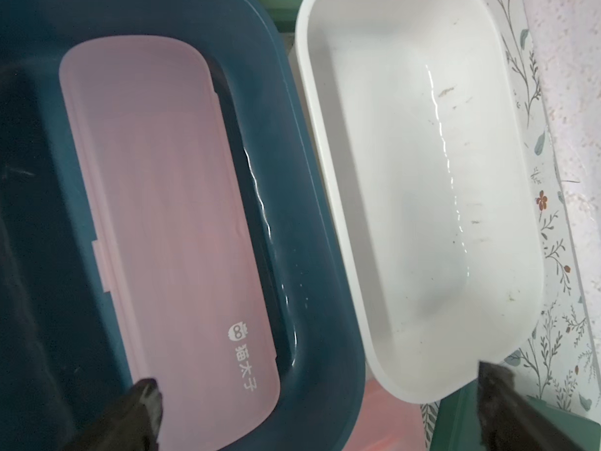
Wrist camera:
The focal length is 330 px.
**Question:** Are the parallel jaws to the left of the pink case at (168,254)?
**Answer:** Nope

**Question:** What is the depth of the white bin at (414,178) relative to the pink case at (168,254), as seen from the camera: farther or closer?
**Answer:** Farther

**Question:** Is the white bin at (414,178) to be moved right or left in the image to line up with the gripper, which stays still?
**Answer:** Left

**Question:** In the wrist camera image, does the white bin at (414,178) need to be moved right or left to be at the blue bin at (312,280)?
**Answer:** Left

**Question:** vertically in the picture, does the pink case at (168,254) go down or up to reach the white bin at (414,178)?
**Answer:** Up

